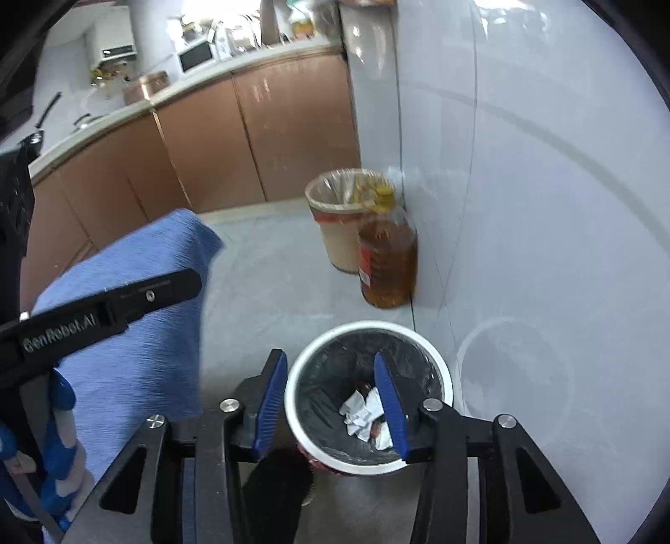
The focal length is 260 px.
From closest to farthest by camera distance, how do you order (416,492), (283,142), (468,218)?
(468,218)
(416,492)
(283,142)

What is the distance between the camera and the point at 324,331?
29.53 inches

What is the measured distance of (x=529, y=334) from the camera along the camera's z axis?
15.4 centimetres

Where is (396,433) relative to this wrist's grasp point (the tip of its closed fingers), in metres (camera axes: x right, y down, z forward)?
(0.020, 0.009, -0.056)

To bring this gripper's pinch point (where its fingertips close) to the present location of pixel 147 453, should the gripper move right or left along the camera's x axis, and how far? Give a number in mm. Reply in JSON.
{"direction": "left", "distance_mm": 52}

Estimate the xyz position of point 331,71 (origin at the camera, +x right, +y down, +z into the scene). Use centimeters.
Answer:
(0.1, -79.7, 67.9)

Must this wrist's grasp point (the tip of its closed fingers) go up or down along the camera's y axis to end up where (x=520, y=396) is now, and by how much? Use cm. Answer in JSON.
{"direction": "down", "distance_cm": 5.0}

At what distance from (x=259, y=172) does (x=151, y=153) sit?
54.1 centimetres

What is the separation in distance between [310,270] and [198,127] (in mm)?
822

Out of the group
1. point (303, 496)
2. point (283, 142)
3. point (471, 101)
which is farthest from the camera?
point (283, 142)

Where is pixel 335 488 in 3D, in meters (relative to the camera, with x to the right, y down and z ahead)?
(0.011, 0.434, 0.446)

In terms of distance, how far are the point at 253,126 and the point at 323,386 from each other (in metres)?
0.993

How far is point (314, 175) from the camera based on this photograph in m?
1.039

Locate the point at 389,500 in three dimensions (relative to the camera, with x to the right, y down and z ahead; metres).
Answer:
(0.127, 0.453, 0.413)

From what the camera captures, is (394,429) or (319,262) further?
(319,262)

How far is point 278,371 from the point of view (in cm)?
10.0

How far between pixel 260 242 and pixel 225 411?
1084mm

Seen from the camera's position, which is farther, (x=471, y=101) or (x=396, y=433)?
(x=471, y=101)

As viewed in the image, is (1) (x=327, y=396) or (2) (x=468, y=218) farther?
(1) (x=327, y=396)

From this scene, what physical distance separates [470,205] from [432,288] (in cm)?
26.2

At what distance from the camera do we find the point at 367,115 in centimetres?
67.2

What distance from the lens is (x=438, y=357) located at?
36.7 cm

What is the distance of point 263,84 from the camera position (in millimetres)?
722

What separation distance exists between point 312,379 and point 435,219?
14.09 inches

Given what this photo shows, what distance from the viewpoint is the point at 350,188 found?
2.754 ft

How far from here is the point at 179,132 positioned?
860 millimetres

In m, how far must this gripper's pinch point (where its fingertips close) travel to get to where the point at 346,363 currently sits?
0.355
